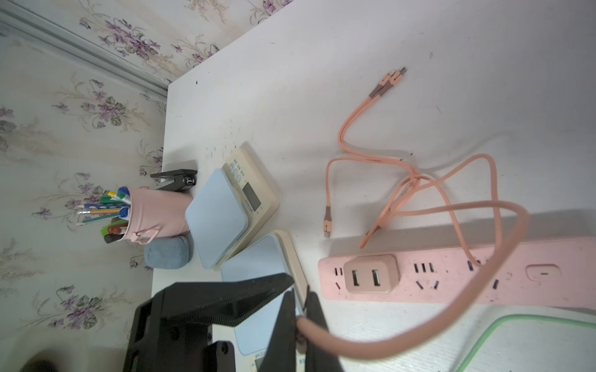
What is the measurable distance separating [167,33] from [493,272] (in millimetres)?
666

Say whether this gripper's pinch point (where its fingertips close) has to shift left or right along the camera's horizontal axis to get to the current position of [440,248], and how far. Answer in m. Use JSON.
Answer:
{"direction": "right", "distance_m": 0.131}

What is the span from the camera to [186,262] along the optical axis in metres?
0.429

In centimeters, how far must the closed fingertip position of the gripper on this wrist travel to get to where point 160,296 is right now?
9.7

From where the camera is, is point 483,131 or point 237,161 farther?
point 237,161

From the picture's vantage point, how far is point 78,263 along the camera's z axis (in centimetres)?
45.9

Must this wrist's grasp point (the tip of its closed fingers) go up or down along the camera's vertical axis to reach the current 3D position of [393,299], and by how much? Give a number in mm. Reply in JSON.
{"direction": "down", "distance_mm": 59}

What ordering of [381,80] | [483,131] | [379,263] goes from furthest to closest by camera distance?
[381,80] > [483,131] > [379,263]

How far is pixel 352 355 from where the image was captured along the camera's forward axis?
0.246 feet

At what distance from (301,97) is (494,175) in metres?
0.259

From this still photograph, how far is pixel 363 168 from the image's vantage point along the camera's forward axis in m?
0.269

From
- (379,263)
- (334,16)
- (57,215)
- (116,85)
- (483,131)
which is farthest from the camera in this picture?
(116,85)

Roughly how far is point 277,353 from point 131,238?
42.5 cm

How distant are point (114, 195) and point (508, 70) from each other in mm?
570

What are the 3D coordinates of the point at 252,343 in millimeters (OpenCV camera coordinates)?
(-66, 204, 287)

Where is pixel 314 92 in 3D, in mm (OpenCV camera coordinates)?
(23, -134, 323)

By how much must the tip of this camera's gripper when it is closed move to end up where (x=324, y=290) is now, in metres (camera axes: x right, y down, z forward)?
(0.030, 0.069, 0.159)

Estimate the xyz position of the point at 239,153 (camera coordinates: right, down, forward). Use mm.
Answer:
(-106, -52, 369)

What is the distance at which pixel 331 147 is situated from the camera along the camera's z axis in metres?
0.297

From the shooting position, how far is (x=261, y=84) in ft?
1.278

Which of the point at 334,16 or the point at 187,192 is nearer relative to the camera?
the point at 334,16

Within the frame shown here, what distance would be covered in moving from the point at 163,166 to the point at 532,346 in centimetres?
69.5

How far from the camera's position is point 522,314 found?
18.0 centimetres

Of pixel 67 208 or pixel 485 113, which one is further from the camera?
pixel 67 208

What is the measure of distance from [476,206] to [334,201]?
0.150 m

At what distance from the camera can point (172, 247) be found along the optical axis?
42.7 centimetres

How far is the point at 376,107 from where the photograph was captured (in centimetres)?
27.0
